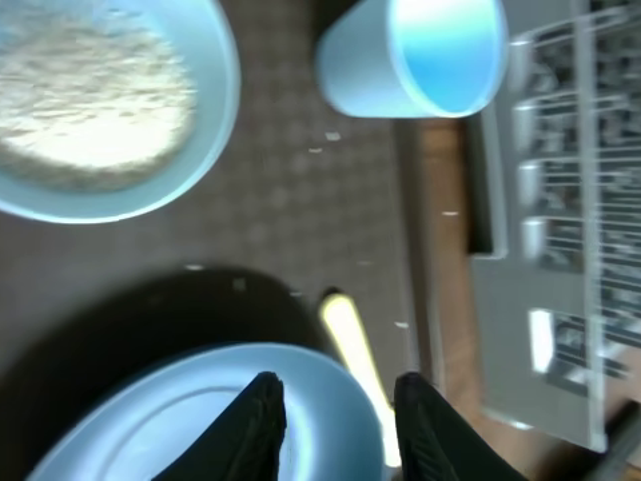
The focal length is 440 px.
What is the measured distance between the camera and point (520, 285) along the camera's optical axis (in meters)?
0.319

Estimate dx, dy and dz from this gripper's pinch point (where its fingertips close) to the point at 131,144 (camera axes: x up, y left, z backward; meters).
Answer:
(0.078, 0.089, -0.107)

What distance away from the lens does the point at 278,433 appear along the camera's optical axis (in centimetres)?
9.0

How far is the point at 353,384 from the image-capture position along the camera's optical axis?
246 mm

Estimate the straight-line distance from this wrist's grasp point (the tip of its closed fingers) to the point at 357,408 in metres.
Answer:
0.176

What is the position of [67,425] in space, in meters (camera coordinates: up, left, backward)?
(-0.091, 0.125, -0.216)

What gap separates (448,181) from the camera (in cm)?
33.4

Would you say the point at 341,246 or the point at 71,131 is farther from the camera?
the point at 341,246

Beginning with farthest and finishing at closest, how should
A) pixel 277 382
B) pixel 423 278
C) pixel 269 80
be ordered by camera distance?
pixel 423 278 → pixel 269 80 → pixel 277 382

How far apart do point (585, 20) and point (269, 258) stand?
225 mm

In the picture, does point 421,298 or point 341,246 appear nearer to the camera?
point 341,246

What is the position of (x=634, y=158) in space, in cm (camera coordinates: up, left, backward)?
(8.7, -33.3, -44.4)

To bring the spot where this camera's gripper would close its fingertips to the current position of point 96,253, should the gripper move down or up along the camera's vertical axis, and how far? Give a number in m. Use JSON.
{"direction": "up", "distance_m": 0.028}

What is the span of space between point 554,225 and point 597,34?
0.743 feet

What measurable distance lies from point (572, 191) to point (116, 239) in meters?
0.271

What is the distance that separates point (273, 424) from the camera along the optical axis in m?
0.085

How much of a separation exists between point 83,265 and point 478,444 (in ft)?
0.674

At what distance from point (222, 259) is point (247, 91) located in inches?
3.76

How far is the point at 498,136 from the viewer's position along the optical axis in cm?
29.7

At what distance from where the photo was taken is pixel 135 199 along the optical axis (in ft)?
0.631

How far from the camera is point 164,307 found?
0.235 metres

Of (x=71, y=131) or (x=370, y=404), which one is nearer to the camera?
(x=71, y=131)

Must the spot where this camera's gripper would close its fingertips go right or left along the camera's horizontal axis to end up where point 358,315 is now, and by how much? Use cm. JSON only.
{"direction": "right", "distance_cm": 2.4}

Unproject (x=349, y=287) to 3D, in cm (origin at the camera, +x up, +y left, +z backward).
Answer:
(-3.2, -2.0, -29.5)

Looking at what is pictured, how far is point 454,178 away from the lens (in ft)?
1.107

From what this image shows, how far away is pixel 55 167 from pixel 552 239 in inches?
11.81

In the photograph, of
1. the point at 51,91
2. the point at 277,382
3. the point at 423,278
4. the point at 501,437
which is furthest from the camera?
the point at 501,437
